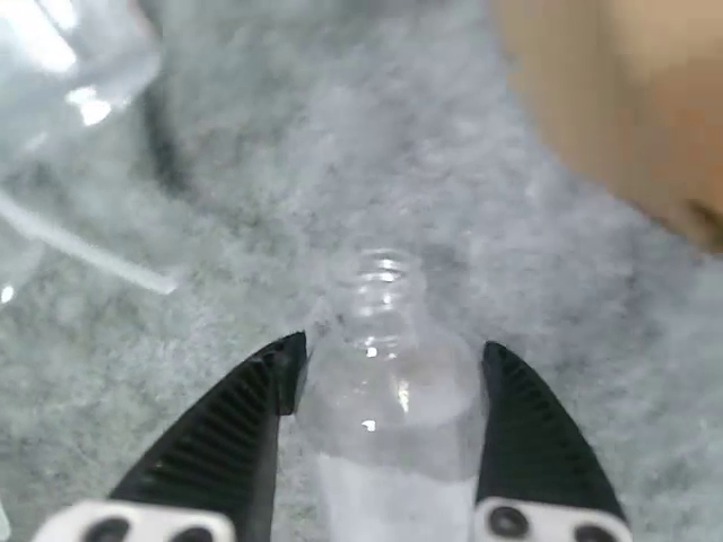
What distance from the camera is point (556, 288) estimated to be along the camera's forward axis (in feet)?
0.43

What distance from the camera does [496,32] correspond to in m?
0.10

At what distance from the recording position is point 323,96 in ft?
0.35

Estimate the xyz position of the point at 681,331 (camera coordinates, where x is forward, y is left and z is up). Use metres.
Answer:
(0.140, -0.088, -0.017)

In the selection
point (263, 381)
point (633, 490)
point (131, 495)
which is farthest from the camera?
point (633, 490)

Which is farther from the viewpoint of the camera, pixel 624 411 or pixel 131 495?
pixel 624 411

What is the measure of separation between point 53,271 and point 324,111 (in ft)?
0.25

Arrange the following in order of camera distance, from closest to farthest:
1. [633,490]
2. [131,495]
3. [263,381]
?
[131,495]
[263,381]
[633,490]

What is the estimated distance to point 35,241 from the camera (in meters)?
0.12

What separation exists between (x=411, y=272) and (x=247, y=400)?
49mm

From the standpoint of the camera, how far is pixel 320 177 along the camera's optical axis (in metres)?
0.11

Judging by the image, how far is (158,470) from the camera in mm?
85

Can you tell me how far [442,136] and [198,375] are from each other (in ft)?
0.29

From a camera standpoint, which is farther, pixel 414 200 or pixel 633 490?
pixel 633 490

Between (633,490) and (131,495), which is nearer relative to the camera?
(131,495)

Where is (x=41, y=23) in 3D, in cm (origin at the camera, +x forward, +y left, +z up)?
(9.7, 6.0, 4.7)

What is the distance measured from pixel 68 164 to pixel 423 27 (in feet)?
0.26

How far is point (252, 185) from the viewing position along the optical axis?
115 millimetres

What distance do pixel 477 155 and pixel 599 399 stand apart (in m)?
0.08

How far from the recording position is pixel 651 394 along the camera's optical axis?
149mm

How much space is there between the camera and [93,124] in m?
0.11

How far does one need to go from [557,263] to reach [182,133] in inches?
3.67

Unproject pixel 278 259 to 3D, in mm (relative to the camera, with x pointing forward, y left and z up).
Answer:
(124, 19, 3)
